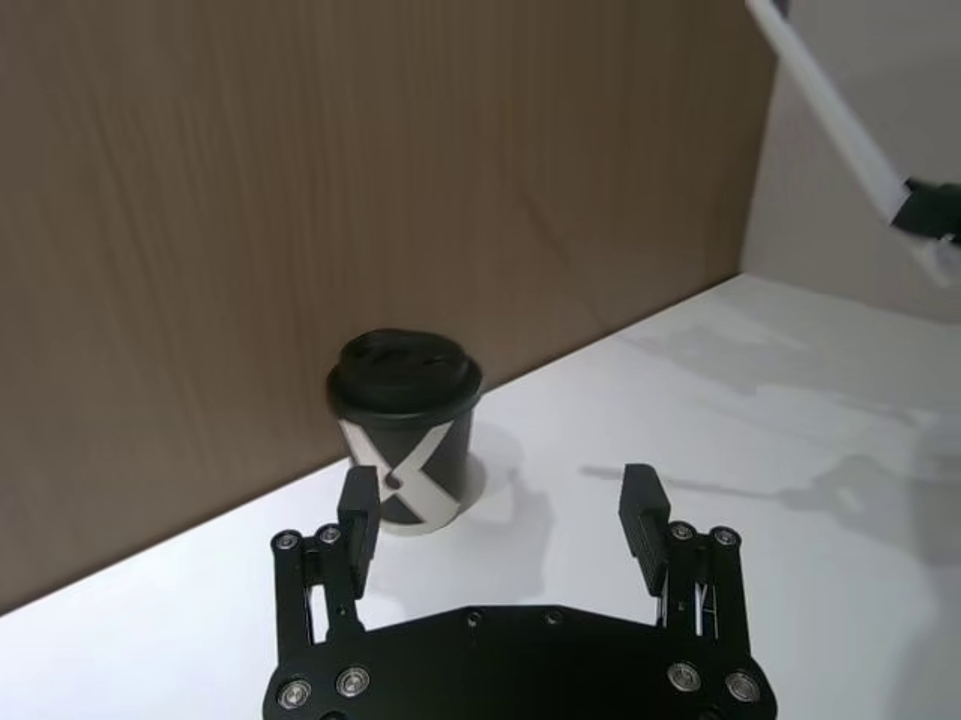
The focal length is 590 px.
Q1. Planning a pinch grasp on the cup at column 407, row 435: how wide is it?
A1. approx. 7.5 centimetres

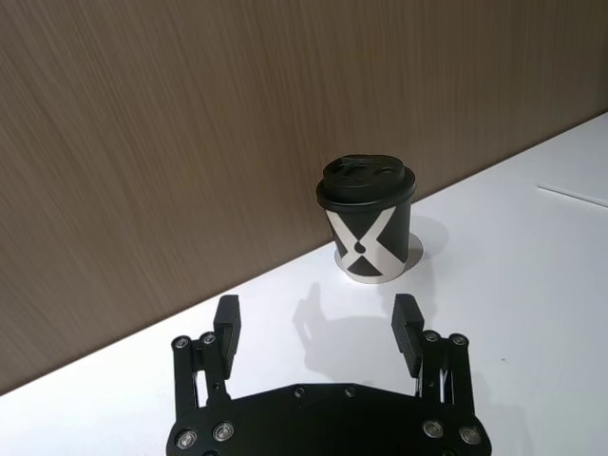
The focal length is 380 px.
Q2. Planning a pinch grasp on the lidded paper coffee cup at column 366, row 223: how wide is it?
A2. approx. 7.4 centimetres

